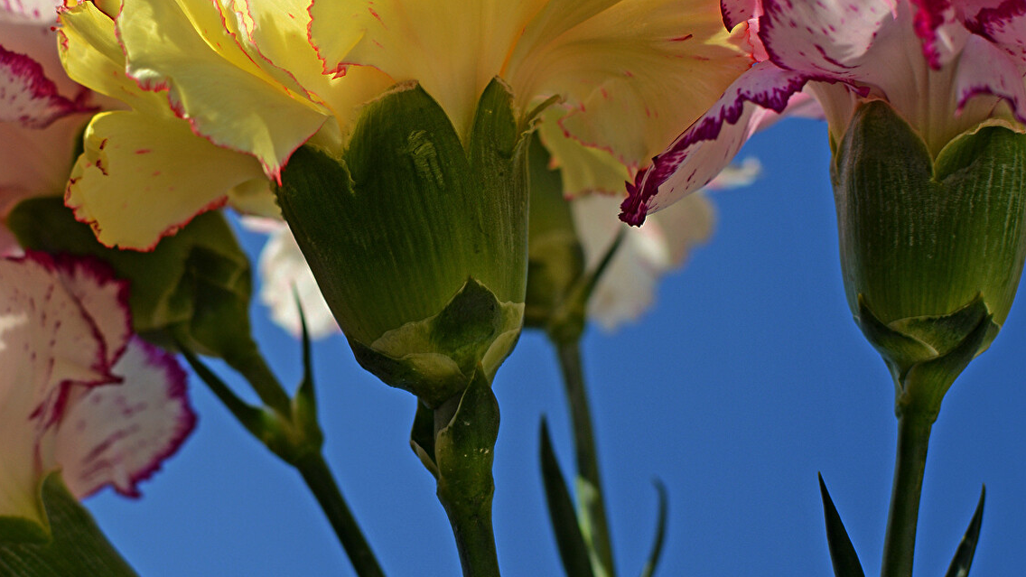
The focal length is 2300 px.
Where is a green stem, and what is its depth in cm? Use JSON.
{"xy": [364, 565], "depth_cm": 23.6}
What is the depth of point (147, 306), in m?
0.24
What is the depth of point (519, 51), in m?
0.21
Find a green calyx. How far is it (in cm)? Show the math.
Location: (418, 237)
Edges: (400, 88), (436, 404)
Size in the image = √((436 - 400)² + (404 - 88)²) = 318 px
Real size ≈ 2.8 cm
Distance = focal length · real size / size in the image = 2300 · 2.8 / 318 = 20.3 cm
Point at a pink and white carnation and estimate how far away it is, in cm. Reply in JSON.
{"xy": [975, 17], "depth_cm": 19.2}
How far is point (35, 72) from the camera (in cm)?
22.2
